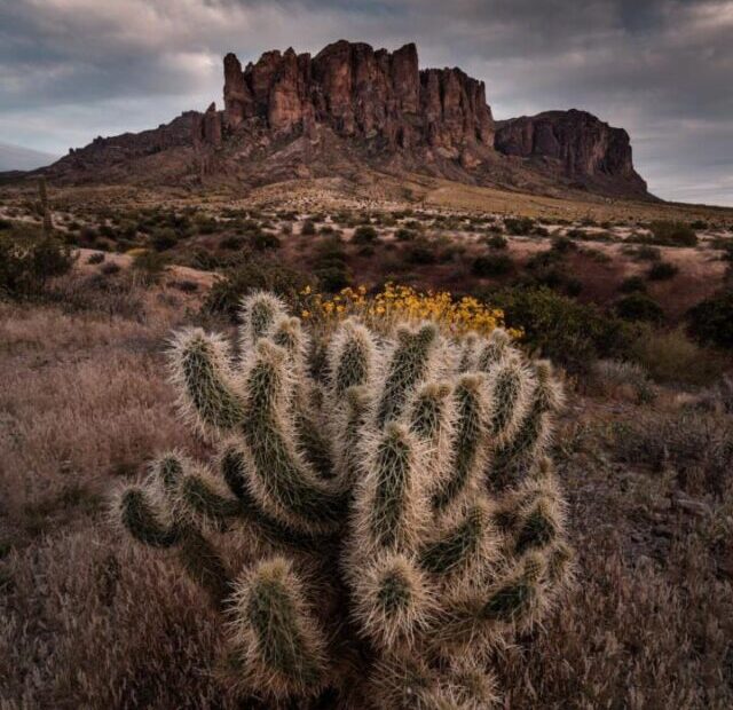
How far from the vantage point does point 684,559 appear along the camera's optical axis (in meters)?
3.22

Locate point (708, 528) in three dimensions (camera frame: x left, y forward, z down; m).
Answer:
(-2.40, 3.48, 1.22)

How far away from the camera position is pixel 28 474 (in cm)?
399

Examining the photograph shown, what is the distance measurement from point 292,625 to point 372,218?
39.1 metres

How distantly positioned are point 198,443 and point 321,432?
2.41 metres

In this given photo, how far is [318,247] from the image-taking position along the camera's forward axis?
24.3 meters

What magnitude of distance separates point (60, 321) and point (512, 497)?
8801mm

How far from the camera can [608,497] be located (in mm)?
4016

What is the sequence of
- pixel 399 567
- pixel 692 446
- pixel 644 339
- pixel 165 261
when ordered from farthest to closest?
pixel 165 261 → pixel 644 339 → pixel 692 446 → pixel 399 567

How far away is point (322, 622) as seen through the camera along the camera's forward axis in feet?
7.47

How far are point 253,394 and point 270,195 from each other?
76768 millimetres

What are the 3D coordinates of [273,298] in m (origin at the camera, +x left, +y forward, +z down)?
(0.61, 3.23, -0.37)

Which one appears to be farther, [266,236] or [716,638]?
[266,236]

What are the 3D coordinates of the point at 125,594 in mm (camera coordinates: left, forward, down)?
(1355, 2779, 1348)

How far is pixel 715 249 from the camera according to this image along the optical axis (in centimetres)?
2064

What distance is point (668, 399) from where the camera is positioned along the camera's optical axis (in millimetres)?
7184

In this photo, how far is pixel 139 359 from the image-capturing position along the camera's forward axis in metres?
6.86

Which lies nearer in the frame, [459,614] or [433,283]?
[459,614]

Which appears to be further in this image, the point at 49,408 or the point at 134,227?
the point at 134,227

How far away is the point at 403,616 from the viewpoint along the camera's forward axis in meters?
1.75

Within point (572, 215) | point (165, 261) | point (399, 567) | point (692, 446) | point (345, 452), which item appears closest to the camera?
point (399, 567)

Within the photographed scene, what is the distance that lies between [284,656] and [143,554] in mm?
1622

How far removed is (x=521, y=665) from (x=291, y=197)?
72.1 m
